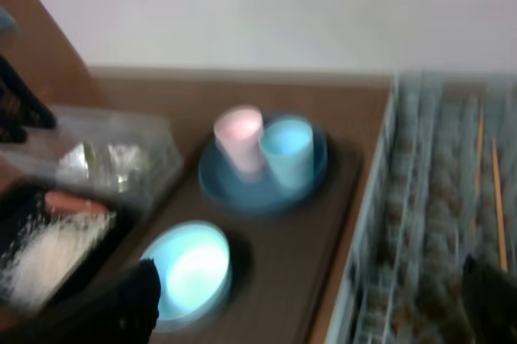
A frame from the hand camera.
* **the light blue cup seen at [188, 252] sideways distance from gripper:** 16 cm to the left
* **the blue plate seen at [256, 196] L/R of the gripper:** left
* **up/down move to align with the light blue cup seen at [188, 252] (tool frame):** 20 cm down
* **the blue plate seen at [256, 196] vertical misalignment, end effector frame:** 16 cm down
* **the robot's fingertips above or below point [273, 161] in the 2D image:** below
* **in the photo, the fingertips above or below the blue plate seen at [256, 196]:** below
